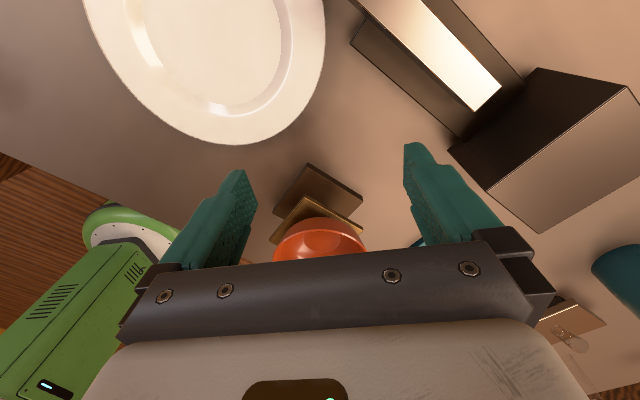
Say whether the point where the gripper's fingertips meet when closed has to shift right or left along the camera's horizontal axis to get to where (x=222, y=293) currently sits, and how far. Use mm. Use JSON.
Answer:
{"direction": "left", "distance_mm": 28}

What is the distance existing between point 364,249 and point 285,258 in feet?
0.335

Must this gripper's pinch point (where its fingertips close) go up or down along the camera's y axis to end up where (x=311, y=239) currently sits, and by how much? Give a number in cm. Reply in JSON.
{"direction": "down", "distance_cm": 6.5}

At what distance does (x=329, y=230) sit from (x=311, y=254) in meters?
0.091

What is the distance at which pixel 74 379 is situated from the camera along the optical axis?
57.1 centimetres

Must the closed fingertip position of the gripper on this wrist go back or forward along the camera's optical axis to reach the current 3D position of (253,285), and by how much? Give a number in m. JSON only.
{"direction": "back", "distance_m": 0.088}

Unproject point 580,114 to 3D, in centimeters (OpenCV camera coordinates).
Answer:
(21.6, -7.1, 20.3)

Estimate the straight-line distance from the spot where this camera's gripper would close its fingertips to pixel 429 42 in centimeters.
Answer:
15.5

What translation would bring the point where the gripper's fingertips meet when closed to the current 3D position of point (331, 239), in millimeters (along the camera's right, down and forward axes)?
(12, 65, 158)

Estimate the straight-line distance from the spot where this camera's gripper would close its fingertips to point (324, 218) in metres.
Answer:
0.121

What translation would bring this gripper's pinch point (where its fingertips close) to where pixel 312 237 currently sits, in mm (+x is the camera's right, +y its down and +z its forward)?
(-12, 62, 157)

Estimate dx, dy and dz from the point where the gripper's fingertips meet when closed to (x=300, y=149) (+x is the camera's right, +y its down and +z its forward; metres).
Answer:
(-0.029, -0.053, 0.177)

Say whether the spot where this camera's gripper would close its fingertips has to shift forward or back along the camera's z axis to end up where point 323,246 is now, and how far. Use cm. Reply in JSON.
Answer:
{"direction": "forward", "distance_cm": 16.6}

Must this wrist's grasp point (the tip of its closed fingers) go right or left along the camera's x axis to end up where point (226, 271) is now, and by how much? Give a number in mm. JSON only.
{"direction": "left", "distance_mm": 30}

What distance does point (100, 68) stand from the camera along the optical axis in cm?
27.8

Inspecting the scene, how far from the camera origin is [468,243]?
63 mm

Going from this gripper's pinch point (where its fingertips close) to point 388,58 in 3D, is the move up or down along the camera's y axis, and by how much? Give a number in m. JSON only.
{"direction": "up", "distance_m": 0.129}

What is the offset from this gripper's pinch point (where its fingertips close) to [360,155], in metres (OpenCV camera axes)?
(0.052, -0.046, 0.179)

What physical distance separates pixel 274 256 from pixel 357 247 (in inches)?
3.93

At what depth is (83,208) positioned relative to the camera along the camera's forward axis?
1393 millimetres
